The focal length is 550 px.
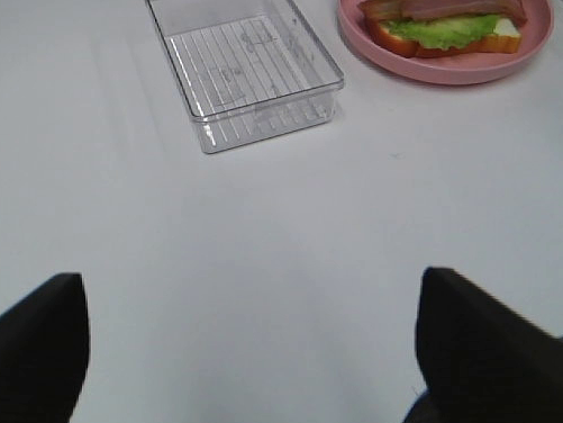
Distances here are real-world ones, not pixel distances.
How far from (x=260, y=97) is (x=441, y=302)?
0.420 meters

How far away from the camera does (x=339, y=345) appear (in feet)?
1.227

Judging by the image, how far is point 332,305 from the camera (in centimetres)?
39.0

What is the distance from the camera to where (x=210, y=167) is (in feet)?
1.505

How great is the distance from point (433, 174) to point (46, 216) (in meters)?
0.310

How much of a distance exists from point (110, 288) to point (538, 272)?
0.990 ft

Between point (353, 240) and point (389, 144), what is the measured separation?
0.105 metres

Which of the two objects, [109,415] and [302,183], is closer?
[109,415]

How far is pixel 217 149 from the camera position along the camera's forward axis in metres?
0.468

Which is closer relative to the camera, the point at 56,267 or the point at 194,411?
the point at 194,411

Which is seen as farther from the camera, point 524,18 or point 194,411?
point 524,18

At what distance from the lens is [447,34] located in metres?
0.525

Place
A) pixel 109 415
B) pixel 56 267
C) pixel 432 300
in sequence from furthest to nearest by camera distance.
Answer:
pixel 56 267
pixel 109 415
pixel 432 300

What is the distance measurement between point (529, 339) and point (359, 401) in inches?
10.99

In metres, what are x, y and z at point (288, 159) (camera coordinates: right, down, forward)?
(0.006, -0.044, 0.467)

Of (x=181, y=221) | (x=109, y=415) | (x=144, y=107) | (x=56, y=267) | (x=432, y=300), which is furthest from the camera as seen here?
(x=144, y=107)

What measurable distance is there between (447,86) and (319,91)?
0.474ft

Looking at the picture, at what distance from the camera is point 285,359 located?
1.204 feet

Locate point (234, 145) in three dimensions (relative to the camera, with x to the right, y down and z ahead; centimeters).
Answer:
(-4.0, -5.6, 47.1)

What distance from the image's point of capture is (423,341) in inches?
4.83

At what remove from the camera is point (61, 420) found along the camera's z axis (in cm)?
10.7

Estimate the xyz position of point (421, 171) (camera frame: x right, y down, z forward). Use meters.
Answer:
(0.115, -0.033, 0.462)

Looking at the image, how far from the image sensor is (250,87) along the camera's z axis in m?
0.517
